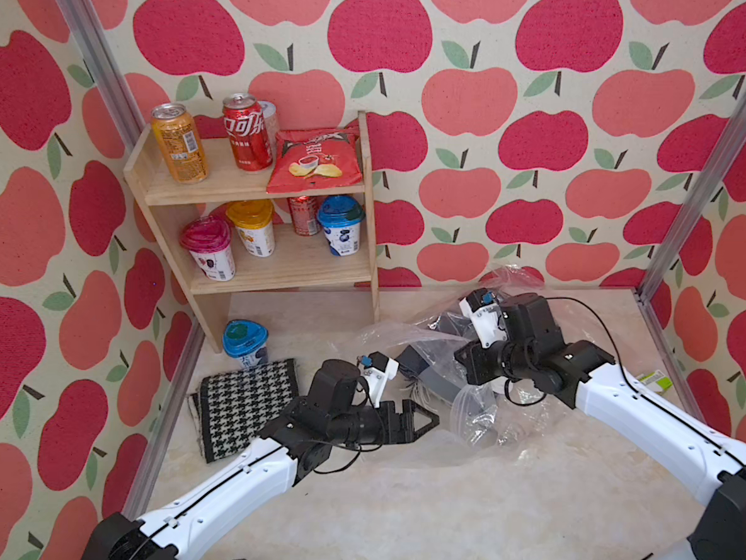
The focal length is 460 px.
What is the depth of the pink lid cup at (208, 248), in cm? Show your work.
Physical size ≈ 8.4 cm
Edge pixels: (185, 249), (231, 246)
Size in the image = sqrt((231 - 185)^2 + (249 - 246)^2) = 46 px
Distance = focal length * physical size / size in the image = 460 * 8.4 / 46 = 84.0 cm
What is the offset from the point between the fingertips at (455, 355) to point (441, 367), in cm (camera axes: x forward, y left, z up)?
5.5, 1.9, -2.6
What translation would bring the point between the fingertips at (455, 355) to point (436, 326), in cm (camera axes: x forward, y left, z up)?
9.8, 2.7, 5.5
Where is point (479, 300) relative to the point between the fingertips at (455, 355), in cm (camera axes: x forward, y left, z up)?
-9.8, -2.7, 9.3
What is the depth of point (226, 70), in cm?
85.9
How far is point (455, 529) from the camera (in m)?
0.85
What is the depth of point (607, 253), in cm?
119.7
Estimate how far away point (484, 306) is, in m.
0.73
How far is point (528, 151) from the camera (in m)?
0.99
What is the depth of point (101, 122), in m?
0.88
